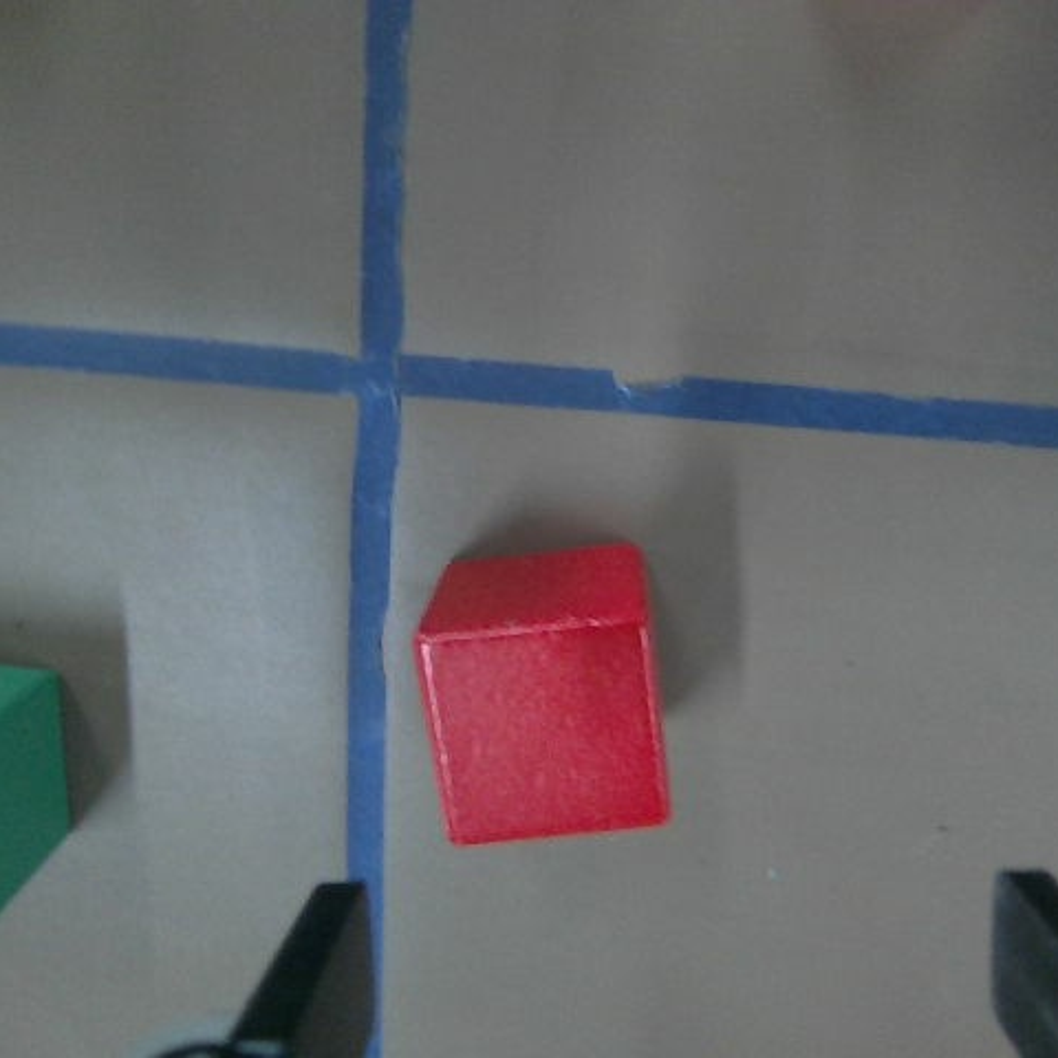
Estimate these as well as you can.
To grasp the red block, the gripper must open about 4.8cm.
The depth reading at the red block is 20.8cm.
